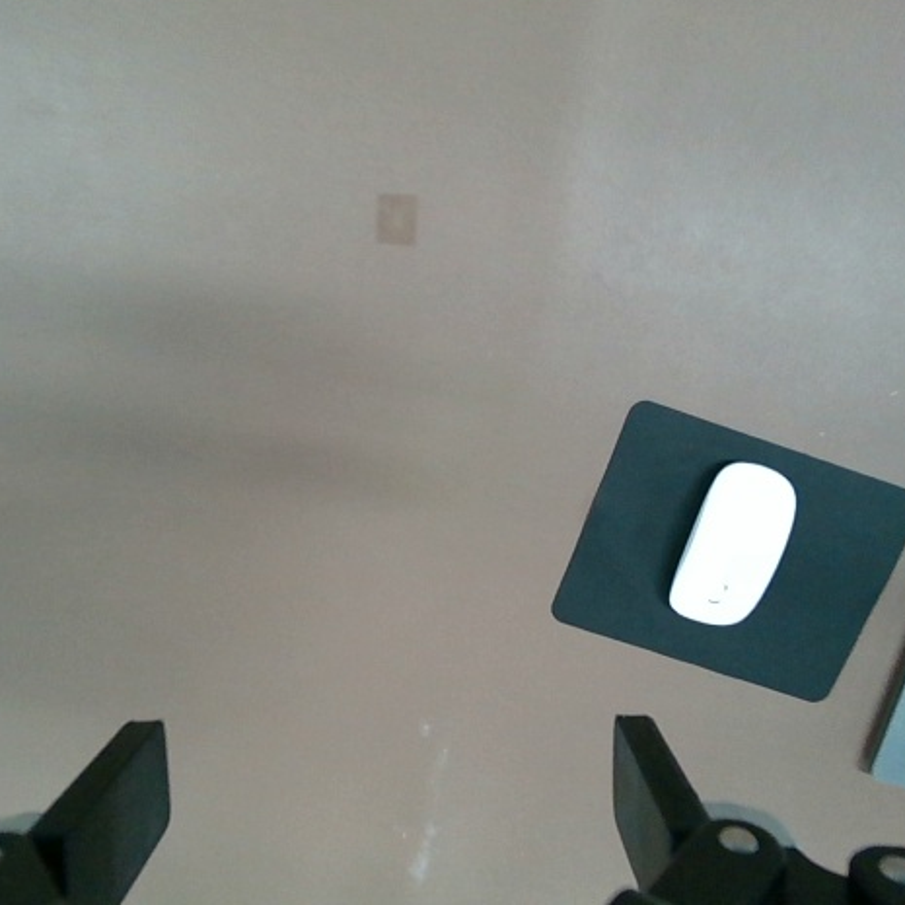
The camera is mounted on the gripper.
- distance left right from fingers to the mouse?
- Right 7.8 inches
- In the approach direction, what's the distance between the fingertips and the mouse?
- 12.1 inches
